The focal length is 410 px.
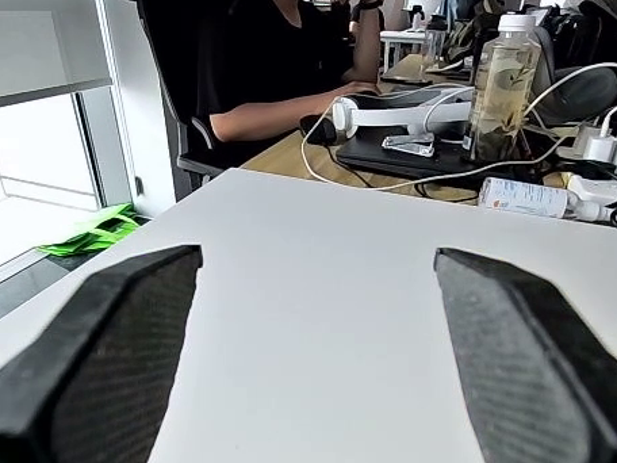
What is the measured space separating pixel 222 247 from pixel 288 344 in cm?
14.6

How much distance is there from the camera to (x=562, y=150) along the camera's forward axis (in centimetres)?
64.4

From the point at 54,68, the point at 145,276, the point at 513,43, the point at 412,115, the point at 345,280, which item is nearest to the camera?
the point at 145,276

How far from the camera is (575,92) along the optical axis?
602mm

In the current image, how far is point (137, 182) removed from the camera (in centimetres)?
172.9

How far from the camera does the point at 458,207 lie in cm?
48.1

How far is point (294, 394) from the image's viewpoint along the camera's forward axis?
24.2 centimetres

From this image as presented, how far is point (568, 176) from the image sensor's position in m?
0.55

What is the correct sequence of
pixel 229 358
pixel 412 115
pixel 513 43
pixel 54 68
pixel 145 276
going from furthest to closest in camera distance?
pixel 54 68, pixel 412 115, pixel 513 43, pixel 229 358, pixel 145 276

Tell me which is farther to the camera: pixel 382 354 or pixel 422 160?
pixel 422 160

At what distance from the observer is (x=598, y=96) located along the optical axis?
588 millimetres

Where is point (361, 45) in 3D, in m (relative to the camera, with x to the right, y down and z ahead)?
(0.155, -0.537, 1.205)

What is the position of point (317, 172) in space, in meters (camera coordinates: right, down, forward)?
(0.013, -0.085, 0.593)

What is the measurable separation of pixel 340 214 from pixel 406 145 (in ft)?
0.71

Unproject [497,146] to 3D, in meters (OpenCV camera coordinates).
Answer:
(0.257, -0.115, 0.555)

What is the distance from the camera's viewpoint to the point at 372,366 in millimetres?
262

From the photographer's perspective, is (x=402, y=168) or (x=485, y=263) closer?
(x=485, y=263)

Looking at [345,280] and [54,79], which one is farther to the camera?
[54,79]

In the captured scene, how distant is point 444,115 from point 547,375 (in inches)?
24.51

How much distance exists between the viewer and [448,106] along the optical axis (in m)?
0.62

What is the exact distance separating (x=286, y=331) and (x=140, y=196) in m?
1.64

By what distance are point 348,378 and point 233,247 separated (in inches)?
7.33
